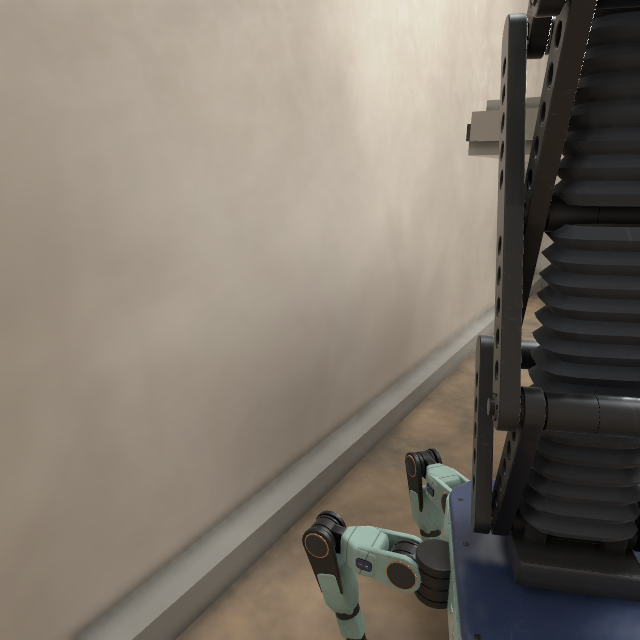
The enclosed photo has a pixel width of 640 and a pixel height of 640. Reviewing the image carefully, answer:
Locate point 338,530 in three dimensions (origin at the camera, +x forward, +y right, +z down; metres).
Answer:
(0.833, 0.030, 0.343)

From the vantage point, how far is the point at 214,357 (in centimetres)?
102.3

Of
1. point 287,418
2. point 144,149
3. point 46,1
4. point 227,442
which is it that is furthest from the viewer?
point 287,418

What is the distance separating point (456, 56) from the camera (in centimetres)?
189.7

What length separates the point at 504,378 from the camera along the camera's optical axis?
22.18 inches

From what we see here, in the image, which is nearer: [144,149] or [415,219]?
[144,149]

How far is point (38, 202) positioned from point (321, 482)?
3.084 ft

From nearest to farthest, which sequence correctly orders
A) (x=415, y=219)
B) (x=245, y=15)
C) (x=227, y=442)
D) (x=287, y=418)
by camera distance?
(x=245, y=15) < (x=227, y=442) < (x=287, y=418) < (x=415, y=219)

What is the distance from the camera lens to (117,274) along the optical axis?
2.636 feet

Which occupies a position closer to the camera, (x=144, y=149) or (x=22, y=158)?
(x=22, y=158)

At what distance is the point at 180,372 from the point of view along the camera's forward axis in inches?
37.41

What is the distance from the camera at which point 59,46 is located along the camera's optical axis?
26.61 inches

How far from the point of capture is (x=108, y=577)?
0.88 m

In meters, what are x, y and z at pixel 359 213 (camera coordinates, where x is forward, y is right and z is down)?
(1.444, 0.111, -0.300)

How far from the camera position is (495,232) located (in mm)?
2782

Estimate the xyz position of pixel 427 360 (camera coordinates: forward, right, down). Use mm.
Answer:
(2103, 442, 166)

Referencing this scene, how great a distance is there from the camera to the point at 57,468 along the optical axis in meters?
0.77

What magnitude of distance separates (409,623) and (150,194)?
0.91 m

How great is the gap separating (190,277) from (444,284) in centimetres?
146.1

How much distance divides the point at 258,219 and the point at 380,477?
800 millimetres

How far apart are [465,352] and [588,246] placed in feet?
5.94

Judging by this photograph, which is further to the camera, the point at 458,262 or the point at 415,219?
the point at 458,262

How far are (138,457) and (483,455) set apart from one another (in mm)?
577
